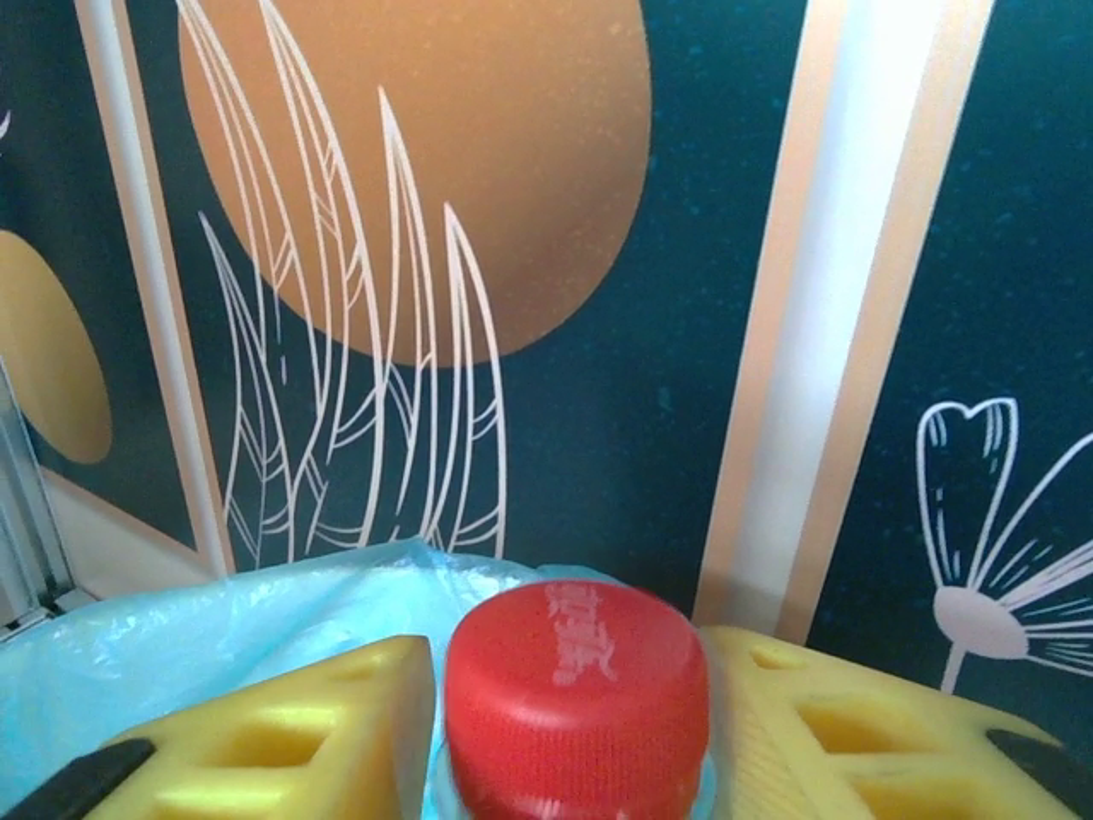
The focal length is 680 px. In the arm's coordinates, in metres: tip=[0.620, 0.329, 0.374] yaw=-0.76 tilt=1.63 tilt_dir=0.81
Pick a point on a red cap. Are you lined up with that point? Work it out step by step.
Red cap: pixel (578, 684)
Where the gripper would land if lowered vertically: (561, 666)
Offset right in the picture: about 0.001 m
Offset up in the picture: about -0.020 m
Picture right, in the arm's axes = (cos(yaw), sin(yaw)) = (cos(-0.76), sin(-0.76)) = (0.725, -0.689)
Picture up, in the arm's axes = (-sin(yaw), cos(yaw)) = (0.689, 0.725)
Move = offset right * picture right + offset up * picture up = 0.001 * (0.725, -0.689) + (-0.020) * (0.689, 0.725) = (-0.013, -0.015) m
New position = tip + move = (0.620, 0.329) + (-0.013, -0.015) = (0.607, 0.314) m
Length of the move = sqrt((-0.013)^2 + (-0.015)^2) = 0.01985 m
Lined up (within 0.02 m)? 0.01985 < 0.02, so yes
